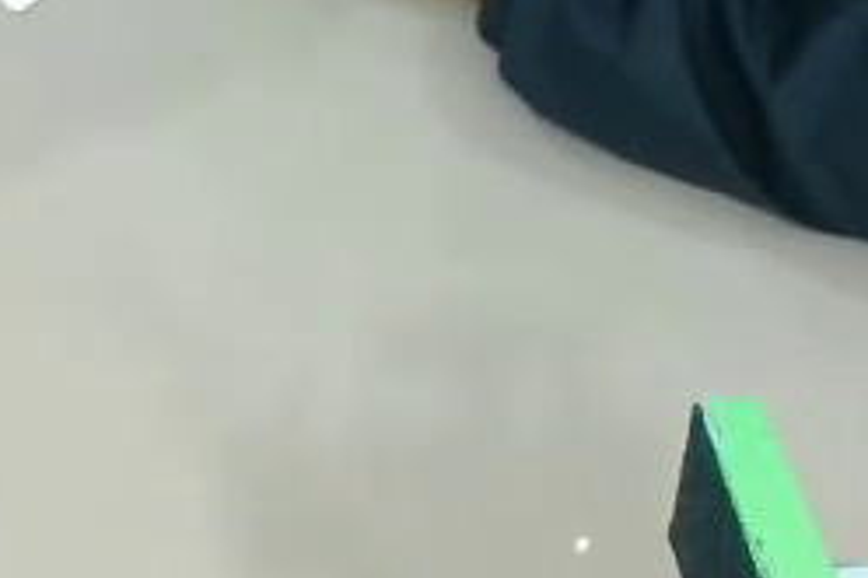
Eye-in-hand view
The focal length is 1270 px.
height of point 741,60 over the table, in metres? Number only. 0.056
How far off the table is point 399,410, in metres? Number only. 0.000
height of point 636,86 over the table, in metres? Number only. 0.049
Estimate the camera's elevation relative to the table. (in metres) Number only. 0.515
